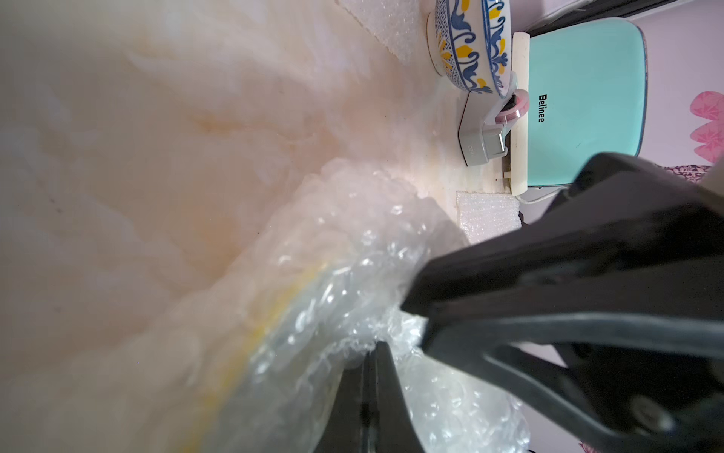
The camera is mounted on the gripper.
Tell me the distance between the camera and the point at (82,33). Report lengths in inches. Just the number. 2.5
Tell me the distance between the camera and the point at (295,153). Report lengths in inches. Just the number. 4.5
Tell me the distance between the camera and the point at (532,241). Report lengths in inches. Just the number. 2.7
